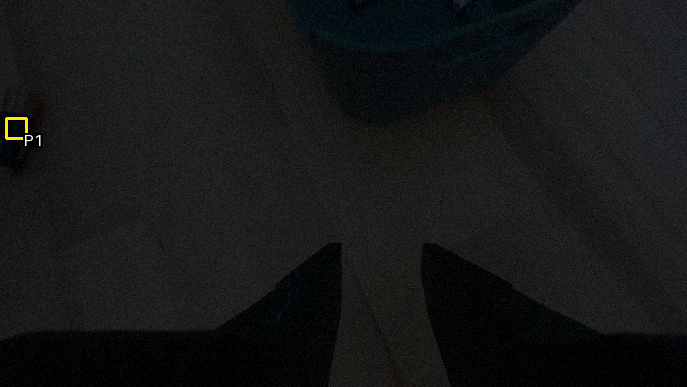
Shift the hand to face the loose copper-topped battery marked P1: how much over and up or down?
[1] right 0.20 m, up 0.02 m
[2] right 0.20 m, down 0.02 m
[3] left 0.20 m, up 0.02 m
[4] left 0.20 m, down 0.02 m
3
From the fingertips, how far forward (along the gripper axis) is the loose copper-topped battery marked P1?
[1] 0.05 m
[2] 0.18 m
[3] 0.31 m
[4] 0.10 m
4
